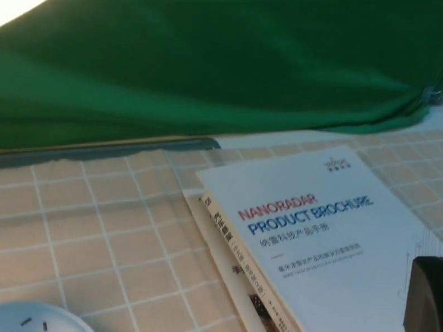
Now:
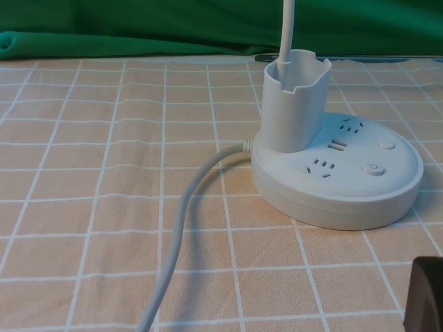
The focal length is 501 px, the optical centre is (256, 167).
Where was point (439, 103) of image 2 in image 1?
[162, 226]
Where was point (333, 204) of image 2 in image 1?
out of view
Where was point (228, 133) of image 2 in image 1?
out of view
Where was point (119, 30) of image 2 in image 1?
out of view
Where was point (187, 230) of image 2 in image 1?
out of view
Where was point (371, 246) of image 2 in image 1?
out of view
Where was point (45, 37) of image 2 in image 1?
out of view
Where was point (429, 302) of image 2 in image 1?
on the gripper
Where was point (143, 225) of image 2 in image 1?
out of view
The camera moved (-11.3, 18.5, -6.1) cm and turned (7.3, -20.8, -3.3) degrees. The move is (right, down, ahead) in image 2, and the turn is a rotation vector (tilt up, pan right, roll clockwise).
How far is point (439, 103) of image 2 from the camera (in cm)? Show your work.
In image 1: (162, 226)
Lens distortion: small
With the camera's turn undone = (162, 226) rotated by (-7.3, 20.8, 3.3) degrees = (341, 292)
Shift in y = 292 − 103 = 189 px
Pixels from centre = 292 − 167 = 125 px
Depth = (focal length × move down − pixels from centre × move ahead) / shift = (501 × 18.5 − 125 × (-6.1)) / 189 = (9268.5 − (-762.5)) / 189 = 10031 / 189 = 53.1 cm
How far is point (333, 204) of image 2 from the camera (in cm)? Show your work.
In image 1: out of view, so can't triangulate
Estimated depth ≈ 33.8 cm
